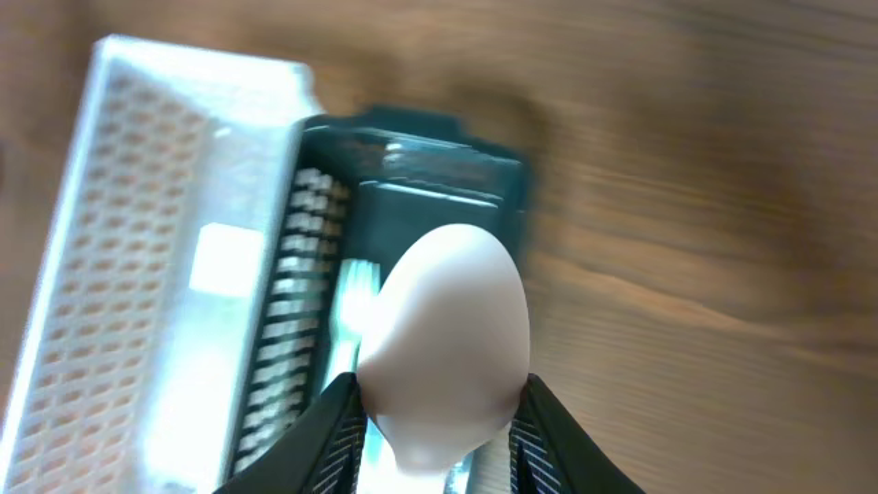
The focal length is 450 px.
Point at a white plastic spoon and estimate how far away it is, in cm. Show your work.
Position in the image: (443, 365)
Edge pixels: (360, 359), (528, 359)
Size in the image = 528 - 360 = 168 px
Physical size ≈ 3.5 cm
Distance from the camera = focal length * physical size / size in the image = 450 * 3.5 / 168 = 9.4 cm
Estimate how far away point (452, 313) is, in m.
0.09
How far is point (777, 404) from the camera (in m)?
0.27
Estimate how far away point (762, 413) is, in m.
0.27
